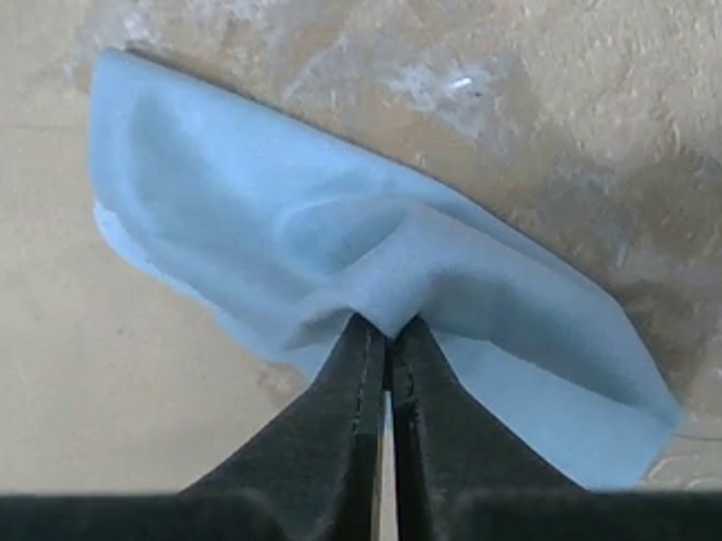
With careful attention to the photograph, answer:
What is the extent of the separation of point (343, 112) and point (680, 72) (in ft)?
0.209

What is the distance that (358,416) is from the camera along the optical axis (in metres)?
0.100

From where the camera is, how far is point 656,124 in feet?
0.478

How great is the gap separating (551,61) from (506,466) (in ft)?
0.284

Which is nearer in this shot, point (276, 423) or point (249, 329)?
point (276, 423)

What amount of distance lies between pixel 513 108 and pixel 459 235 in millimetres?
35

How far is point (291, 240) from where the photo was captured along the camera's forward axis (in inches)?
6.99

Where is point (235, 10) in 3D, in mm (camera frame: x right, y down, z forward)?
(-25, -51, 173)

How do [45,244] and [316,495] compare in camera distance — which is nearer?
[316,495]

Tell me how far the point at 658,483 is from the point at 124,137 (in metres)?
0.133

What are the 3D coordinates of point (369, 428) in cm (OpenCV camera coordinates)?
(0.1, 1.7, 9.8)

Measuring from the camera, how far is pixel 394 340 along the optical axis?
0.134 meters

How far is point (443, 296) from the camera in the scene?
0.433 ft

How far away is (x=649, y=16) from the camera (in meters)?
0.139

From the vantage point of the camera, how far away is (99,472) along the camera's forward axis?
9.95 inches

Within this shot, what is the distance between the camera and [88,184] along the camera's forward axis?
0.209 meters

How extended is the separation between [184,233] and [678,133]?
4.12 inches

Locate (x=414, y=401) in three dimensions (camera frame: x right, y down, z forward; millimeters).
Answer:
(6, 16, 105)

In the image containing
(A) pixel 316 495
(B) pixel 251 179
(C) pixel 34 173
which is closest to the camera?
(A) pixel 316 495

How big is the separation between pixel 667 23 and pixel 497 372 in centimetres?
6.4

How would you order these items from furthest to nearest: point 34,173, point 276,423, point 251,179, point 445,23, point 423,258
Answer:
point 34,173, point 251,179, point 445,23, point 423,258, point 276,423

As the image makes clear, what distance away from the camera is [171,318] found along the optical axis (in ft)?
0.705

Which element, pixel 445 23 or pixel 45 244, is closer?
pixel 445 23
